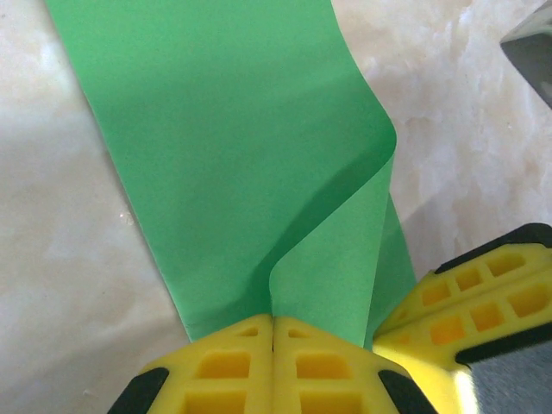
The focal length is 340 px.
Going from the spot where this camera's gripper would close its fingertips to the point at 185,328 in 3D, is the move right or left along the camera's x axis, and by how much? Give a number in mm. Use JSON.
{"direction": "left", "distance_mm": 25}

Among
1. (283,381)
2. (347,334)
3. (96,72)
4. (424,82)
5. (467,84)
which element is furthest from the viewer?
(467,84)

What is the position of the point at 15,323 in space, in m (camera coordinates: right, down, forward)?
(-0.057, 0.025, 0.075)

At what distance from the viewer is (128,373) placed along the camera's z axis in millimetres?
87

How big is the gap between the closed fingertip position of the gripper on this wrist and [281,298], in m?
0.013

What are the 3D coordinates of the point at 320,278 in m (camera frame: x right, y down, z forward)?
(0.016, 0.022, 0.110)

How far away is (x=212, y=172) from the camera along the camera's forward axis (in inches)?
3.94

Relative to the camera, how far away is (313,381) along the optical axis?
2.40 inches

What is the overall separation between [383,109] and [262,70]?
0.059m

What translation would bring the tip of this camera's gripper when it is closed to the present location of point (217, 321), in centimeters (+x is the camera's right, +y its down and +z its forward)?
(-1.6, -0.2, 0.6)

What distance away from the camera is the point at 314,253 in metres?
0.110

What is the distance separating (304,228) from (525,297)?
65 millimetres

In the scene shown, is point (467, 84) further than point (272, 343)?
Yes

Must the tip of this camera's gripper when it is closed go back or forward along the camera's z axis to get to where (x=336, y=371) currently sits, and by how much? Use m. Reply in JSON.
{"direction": "back", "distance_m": 0.022}

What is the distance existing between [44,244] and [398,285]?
127 mm

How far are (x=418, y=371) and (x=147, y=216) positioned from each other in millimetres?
89

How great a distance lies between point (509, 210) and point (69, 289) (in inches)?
8.89

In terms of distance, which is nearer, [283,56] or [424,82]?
[283,56]

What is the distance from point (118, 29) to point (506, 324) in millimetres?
128

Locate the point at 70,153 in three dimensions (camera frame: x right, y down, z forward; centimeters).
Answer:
(-4.9, -1.4, 8.3)

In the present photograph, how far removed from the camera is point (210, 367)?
0.072 meters

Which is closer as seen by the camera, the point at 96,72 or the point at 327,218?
the point at 96,72

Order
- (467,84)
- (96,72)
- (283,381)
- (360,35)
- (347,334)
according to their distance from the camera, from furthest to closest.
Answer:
(467,84) → (360,35) → (347,334) → (96,72) → (283,381)

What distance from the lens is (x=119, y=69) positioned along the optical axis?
0.291 ft

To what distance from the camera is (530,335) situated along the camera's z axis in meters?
0.080

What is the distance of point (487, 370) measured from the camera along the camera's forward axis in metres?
0.083

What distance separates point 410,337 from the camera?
107 millimetres
